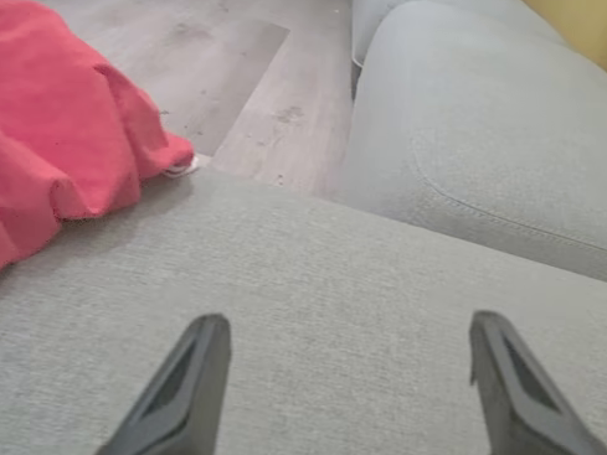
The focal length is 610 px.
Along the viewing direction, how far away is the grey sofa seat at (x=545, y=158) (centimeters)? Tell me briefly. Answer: That's 67cm.
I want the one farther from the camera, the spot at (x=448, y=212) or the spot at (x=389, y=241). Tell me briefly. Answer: The spot at (x=448, y=212) is farther.
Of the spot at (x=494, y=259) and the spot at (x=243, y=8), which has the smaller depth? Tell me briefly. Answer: That's the spot at (x=494, y=259).
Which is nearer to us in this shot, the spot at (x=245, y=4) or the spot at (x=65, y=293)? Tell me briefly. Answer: The spot at (x=65, y=293) is closer to the camera.
